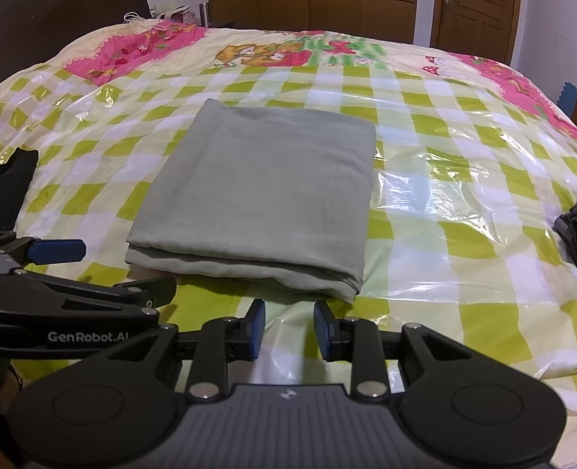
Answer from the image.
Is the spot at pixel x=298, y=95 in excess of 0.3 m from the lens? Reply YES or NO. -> YES
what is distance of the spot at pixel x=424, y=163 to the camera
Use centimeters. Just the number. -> 30.1
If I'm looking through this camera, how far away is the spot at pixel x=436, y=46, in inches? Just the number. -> 79.3
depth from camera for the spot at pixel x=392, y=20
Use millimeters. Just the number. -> 1642
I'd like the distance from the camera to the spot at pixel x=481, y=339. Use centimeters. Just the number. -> 15.8
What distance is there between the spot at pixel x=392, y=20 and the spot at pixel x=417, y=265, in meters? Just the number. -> 2.326
